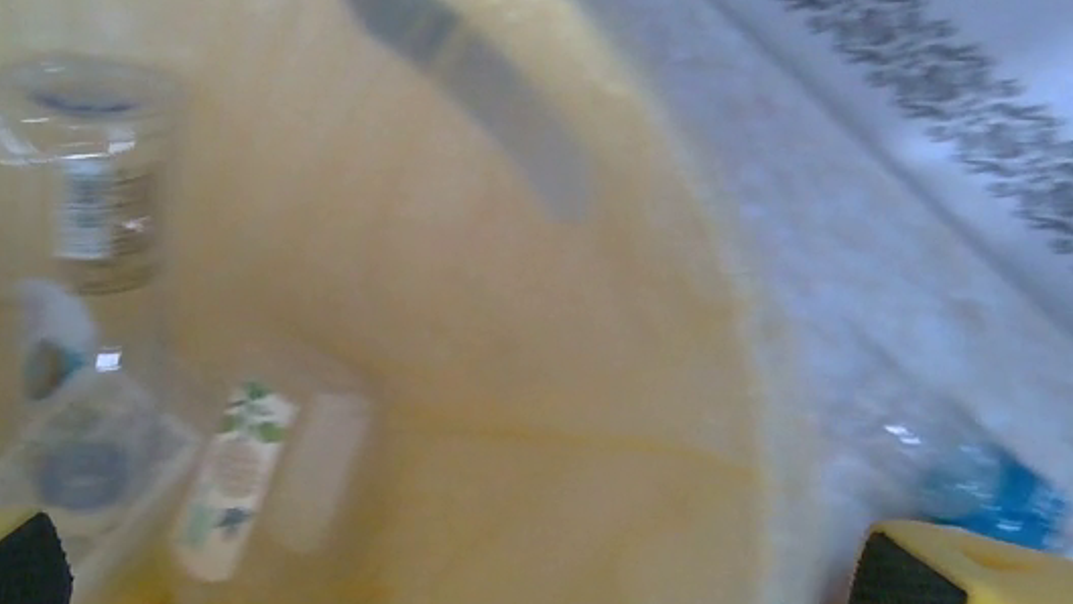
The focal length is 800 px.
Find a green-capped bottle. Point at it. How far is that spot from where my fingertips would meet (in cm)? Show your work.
Where the fingertips would meet: pixel (456, 554), depth ~ 9.4 cm
Green-capped bottle: pixel (230, 552), depth ~ 31.0 cm
Ahead = object depth - fingertip depth = 31.0 - 9.4 = 21.6 cm
Right of the fingertips ~ -8.6 cm
Down from the fingertips ~ 7.8 cm
Total distance = sqrt(ahead**2 + right**2 + down**2) = sqrt(21.6**2 + (-8.6)**2 + 7.8**2) = 24.5 cm
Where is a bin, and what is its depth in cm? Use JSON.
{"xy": [626, 379], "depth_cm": 18.8}
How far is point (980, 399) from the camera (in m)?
0.552
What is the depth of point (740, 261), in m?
0.161
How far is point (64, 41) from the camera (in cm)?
22.6
